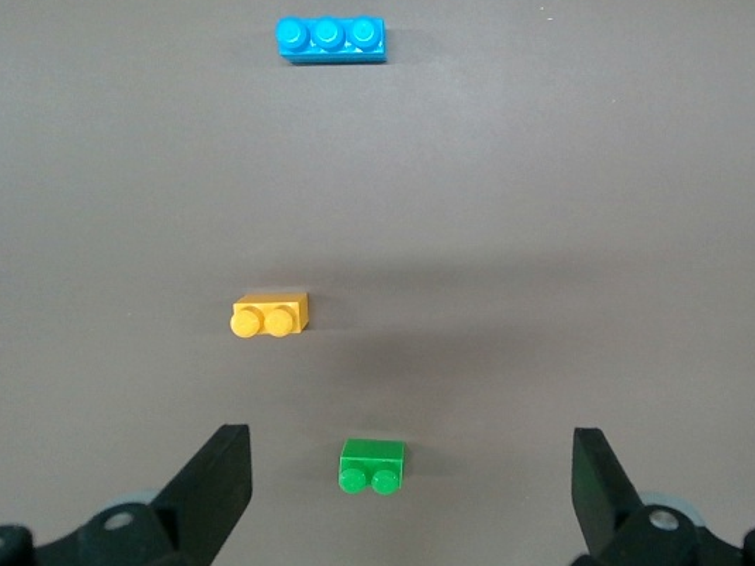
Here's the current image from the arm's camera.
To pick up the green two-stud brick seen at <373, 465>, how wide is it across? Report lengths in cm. Roughly 6.5 cm
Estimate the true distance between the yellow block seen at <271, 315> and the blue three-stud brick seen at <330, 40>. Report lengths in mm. Roughly 254 mm
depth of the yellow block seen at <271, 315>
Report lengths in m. Roughly 0.505 m
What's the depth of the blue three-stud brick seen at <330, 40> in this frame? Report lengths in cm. Roughly 48.0 cm
